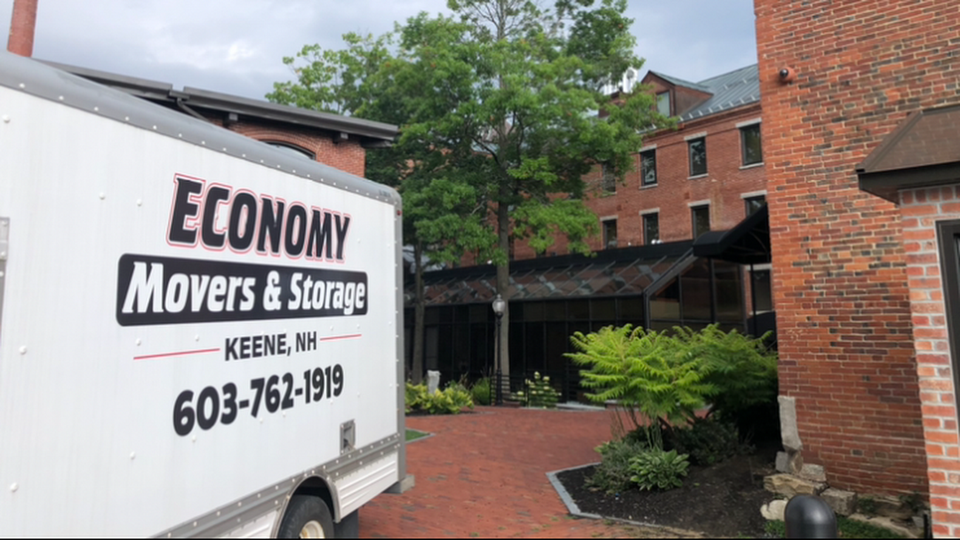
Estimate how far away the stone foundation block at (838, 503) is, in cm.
664.8
